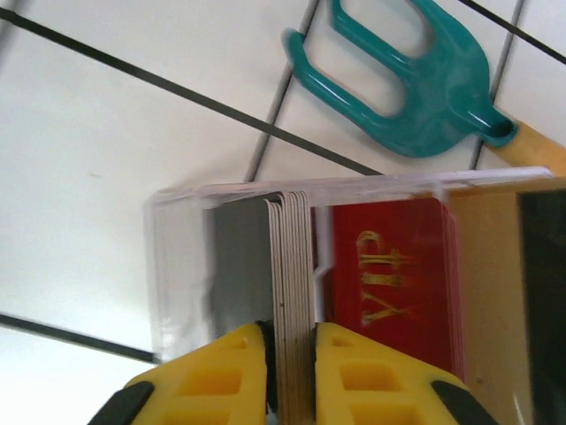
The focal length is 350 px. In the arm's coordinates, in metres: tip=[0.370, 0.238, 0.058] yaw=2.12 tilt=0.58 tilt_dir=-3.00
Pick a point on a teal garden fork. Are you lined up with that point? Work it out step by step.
Teal garden fork: pixel (442, 93)
Spot straight below the gripper: (290, 345)
Error right in the image ≈ 0.085 m
Error up in the image ≈ 0.092 m
Image right, in the arm's axes = (cos(yaw), sin(yaw)) = (cos(2.12), sin(2.12)) = (-0.522, 0.853)
Image up, in the arm's axes = (-sin(yaw), cos(yaw)) = (-0.853, -0.522)
Move = error right · image right + error up · image up = 0.085 · (-0.522, 0.853) + 0.092 · (-0.853, -0.522) = (-0.123, 0.024) m
Target = tip + move = (0.370, 0.238) + (-0.123, 0.024) = (0.247, 0.262) m
Distance to move = √((-0.123)² + 0.024²) = 0.125 m
Lined up (within 0.02 m)? 0.125 ≥ 0.02, so no
